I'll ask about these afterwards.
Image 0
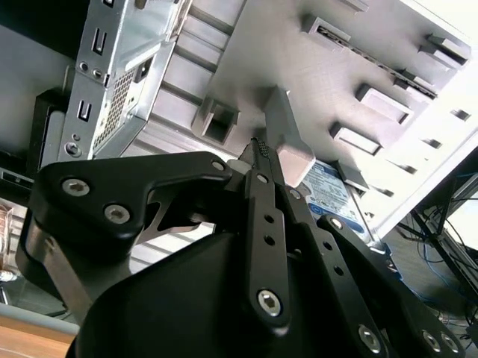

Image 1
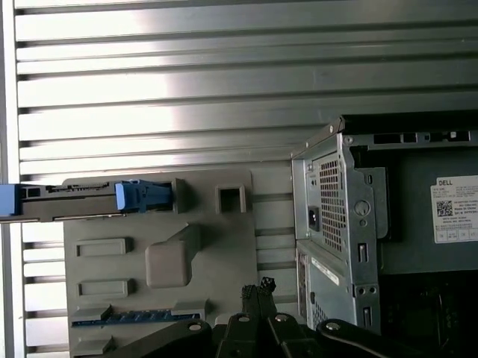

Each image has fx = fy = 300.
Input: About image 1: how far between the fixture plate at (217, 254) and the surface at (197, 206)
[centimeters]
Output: About 5.9 cm
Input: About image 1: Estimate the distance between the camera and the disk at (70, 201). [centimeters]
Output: About 18.8 cm
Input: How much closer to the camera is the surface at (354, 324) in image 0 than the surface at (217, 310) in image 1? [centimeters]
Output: 26.4 cm
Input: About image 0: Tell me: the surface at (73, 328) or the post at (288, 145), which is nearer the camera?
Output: The post at (288, 145)
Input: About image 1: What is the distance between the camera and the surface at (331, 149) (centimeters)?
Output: About 23.5 cm
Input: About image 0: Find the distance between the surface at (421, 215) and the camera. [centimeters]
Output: About 120.0 cm
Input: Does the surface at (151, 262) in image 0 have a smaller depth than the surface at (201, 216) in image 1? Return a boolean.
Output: False
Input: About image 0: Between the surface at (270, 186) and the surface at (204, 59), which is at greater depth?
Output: The surface at (204, 59)
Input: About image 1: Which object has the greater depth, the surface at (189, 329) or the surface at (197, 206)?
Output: The surface at (197, 206)
